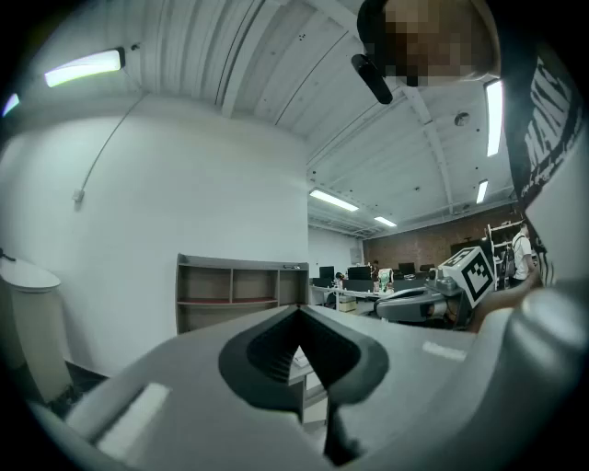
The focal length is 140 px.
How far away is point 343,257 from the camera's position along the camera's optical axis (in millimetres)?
4553

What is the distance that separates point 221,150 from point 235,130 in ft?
1.031

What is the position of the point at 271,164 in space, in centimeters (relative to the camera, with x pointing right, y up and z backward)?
(-22.3, 68.9, -121.7)

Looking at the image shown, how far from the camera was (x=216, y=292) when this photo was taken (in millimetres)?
799

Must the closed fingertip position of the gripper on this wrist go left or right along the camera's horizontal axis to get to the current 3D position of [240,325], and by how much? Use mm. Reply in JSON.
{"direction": "left", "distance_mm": 43}

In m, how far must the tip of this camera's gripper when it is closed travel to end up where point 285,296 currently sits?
1.022

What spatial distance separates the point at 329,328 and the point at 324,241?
426.0 centimetres

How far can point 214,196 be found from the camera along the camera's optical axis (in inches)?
35.53

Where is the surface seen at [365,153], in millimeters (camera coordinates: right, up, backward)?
(1019, 1214, -1706)

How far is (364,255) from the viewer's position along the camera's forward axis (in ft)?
16.825

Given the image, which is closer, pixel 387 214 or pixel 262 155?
pixel 262 155

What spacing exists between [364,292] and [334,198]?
6.151 feet

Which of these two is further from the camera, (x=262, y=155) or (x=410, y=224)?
(x=410, y=224)

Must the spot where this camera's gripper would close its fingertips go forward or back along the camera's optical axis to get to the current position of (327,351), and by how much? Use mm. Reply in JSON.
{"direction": "back", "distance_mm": 36}

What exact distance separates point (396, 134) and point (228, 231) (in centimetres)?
219.6

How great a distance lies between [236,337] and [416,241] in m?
5.353

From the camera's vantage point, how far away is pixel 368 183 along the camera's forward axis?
2.388 meters

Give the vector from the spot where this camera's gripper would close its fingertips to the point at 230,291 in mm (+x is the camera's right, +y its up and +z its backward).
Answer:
(-388, -267, -629)

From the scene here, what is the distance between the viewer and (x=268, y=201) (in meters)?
1.122

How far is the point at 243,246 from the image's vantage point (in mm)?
949

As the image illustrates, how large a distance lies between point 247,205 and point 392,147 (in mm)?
2065

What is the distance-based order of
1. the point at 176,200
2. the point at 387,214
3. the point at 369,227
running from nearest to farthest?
the point at 176,200 → the point at 387,214 → the point at 369,227

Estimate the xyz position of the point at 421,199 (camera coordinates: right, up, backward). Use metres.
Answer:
(3.015, 0.904, -2.598)

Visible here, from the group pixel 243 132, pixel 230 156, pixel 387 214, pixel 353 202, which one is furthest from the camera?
pixel 387 214

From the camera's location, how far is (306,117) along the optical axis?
1.290 m

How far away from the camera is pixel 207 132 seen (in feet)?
3.053

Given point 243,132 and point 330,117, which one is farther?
point 330,117
